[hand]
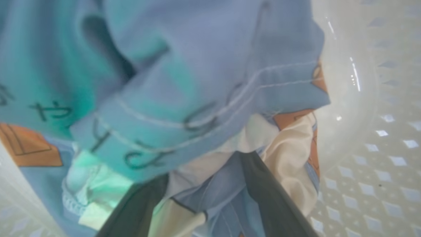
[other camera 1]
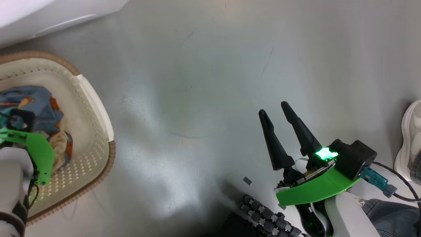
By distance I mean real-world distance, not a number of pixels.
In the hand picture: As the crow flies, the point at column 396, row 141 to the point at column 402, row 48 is 83 millimetres.
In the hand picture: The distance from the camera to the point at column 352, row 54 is 133 millimetres.
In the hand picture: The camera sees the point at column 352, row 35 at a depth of 126 millimetres.
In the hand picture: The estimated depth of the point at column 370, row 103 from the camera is 150 millimetres.
